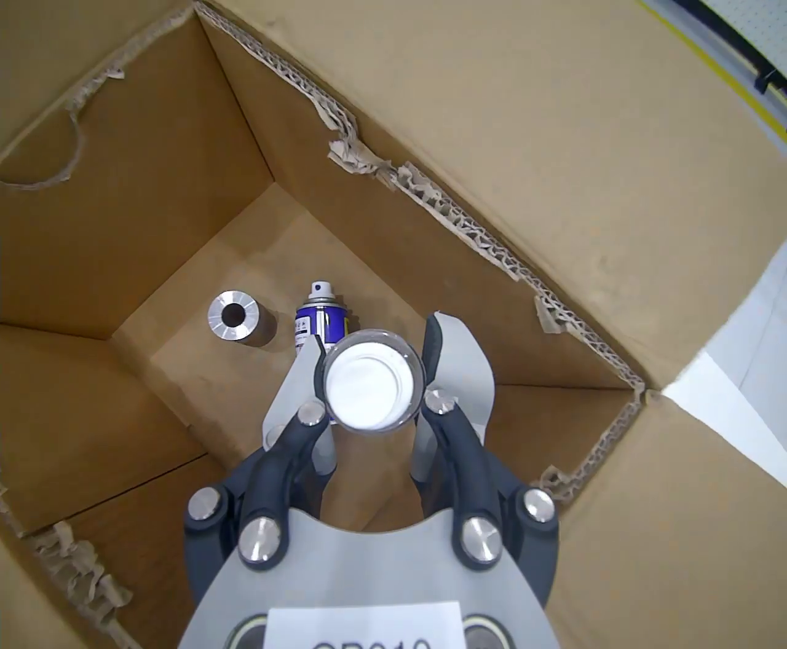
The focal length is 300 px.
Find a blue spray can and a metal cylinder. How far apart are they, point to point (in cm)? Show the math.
Blue spray can: at (321, 313), depth ≈ 23.7 cm
Metal cylinder: at (240, 318), depth ≈ 23.8 cm
Offset in the image plane ≈ 6.5 cm
Depth offset = 23.8 − 23.7 = 0.1 cm
Straight-line distance = √(offset in the image plane² + depth offset²) = √(6.5² + 0.1²) = 6.5 cm
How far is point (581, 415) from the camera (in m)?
0.14
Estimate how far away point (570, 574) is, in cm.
10.6
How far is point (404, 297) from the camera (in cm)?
27.3
